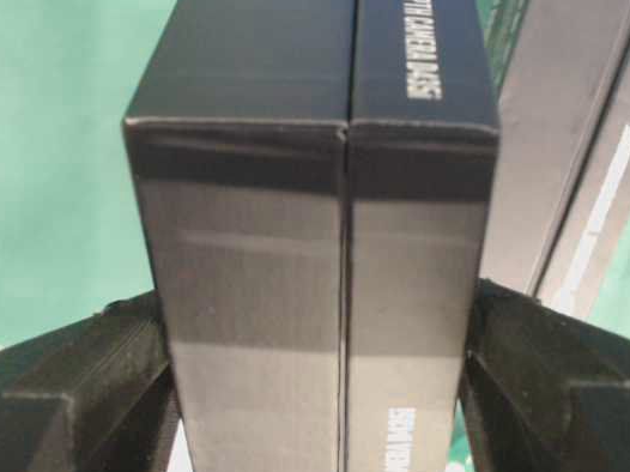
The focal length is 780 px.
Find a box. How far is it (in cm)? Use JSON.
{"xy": [248, 116], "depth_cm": 9.3}
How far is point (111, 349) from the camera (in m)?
0.111
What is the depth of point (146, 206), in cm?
10.0
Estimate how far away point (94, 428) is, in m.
0.103
